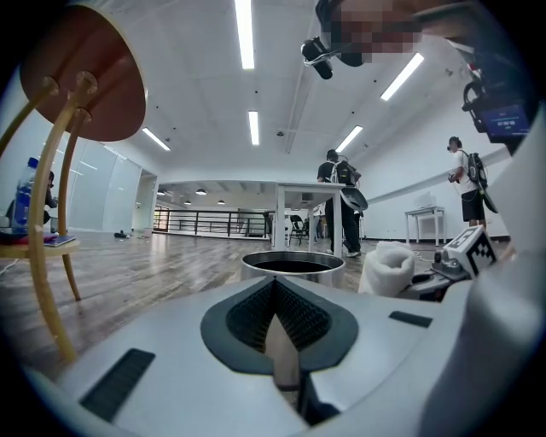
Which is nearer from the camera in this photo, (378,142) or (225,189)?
(378,142)

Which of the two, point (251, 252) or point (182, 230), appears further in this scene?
point (182, 230)

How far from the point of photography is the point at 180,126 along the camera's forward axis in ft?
10.731

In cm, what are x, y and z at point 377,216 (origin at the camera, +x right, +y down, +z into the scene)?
(363.7, -1.4, 380.6)

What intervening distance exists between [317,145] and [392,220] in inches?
141.98

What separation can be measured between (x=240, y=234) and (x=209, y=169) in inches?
109.05

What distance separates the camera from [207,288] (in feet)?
2.229

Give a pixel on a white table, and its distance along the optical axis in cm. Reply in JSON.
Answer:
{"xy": [305, 189], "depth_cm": 104.5}

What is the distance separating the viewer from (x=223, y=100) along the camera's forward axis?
261.4 centimetres

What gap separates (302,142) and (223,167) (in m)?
3.050

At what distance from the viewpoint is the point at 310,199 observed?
116.0 centimetres

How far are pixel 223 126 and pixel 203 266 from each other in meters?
4.353

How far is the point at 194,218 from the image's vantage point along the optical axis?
15.152 feet

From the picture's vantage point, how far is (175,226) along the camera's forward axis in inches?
178.20

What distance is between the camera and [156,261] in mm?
973

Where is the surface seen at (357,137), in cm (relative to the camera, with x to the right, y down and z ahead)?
(280.4, -263.0, 344.9)

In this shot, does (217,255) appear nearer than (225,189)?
Yes

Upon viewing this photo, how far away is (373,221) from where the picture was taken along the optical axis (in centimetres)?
399.9
